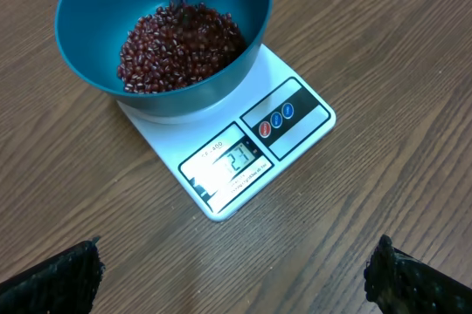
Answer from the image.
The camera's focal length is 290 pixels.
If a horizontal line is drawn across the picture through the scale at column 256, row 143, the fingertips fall below it.
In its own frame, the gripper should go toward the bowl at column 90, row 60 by 12 cm to the left and 4 cm up.
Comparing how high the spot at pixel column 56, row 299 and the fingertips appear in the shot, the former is lower.
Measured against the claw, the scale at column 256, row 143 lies right.
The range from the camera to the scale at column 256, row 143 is 26 cm.
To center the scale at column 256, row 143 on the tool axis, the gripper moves 2 cm to the right and 3 cm down.
